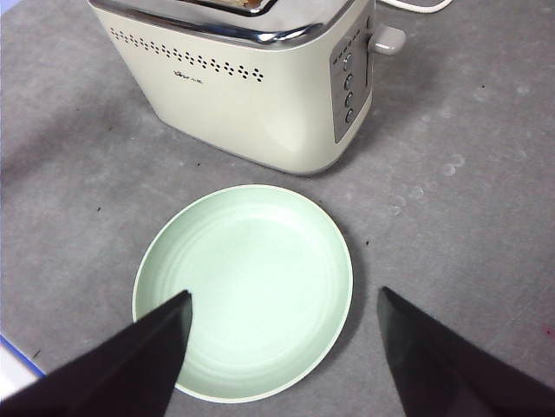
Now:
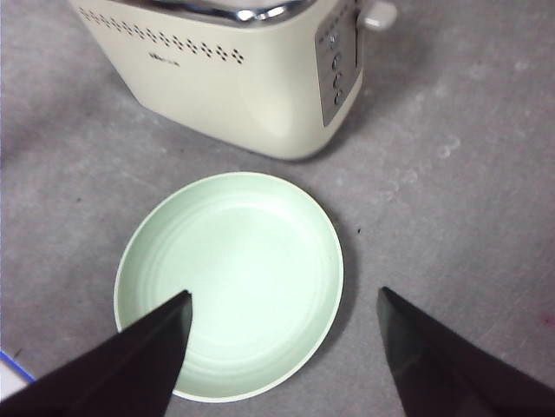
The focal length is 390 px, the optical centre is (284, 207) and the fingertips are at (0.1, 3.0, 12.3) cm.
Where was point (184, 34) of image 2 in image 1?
[208, 53]
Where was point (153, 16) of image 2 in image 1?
[180, 37]
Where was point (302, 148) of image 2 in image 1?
[313, 164]
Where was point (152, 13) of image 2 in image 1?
[179, 34]
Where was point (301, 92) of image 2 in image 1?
[314, 110]
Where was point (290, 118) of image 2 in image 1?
[303, 134]
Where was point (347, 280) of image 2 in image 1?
[356, 289]
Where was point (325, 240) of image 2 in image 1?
[335, 250]
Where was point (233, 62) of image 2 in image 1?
[253, 80]
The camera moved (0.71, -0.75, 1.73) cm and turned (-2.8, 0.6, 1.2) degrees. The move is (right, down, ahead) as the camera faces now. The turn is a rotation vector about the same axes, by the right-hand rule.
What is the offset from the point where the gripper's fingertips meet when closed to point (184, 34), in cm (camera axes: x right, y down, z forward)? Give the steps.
In image 1: (208, 53)
Lens distortion: small
Corrected for the turn = (208, 53) rotated by (2.8, -0.6, -1.2) degrees = (199, 32)
Parallax in x = 199 - 184 = 15 px
Pixels from centre = 199 - 284 = -85 px
Depth = (focal length * move right - pixels from centre * move ahead) / parallax = (390 * 0.71 - (-85) * 1.73) / 15 = (276.9 - (-147.05)) / 15 = 423.95 / 15 = 28.3 cm
Right of the camera ≈ -7.2 cm
Down from the camera ≈ -12.4 cm
Offset = (right, down, depth) - fingertips = (-7.2, -12.4, 28.3) - (0.1, 3.0, 12.3) = (-7.3, -15.4, 16.0) cm
Between the fingers? no
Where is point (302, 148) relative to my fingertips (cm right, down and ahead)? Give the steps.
In image 1: (313, 164)
Lens distortion: small
Corrected for the turn = (313, 164) rotated by (2.8, -0.6, -1.2) degrees = (308, 144)
Parallax in x = 308 - 302 = 6 px, too small to triangulate
Depth ≈ 37.1 cm
Right of the camera = (x - centre x) * depth / focal length = (302 - 284) * 37.1 / 390 = 1.7 cm
Down from the camera = (y - centre y) * depth / focal length = (148 - 207) * 37.1 / 390 = -5.6 cm
Offset = (right, down, depth) - fingertips = (1.7, -5.6, 37.1) - (0.1, 3.0, 12.3) = (1.6, -8.6, 24.8) cm
Between the fingers? no
